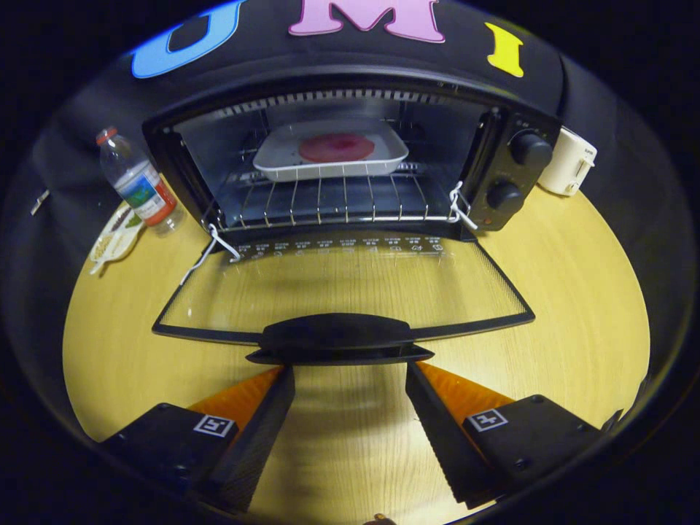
Of the spot at (395, 431) and the spot at (470, 197), which is a longer way from the camera? Reply in plain English.
I think the spot at (470, 197).
Can you tell me which is farther away, the spot at (187, 203) or the spot at (459, 391)? Reply in plain English.
The spot at (187, 203), by depth.
I need to know which of the spot at (197, 348) and the spot at (480, 399) is farther from the camera. Reply in plain English.
The spot at (197, 348) is deeper.
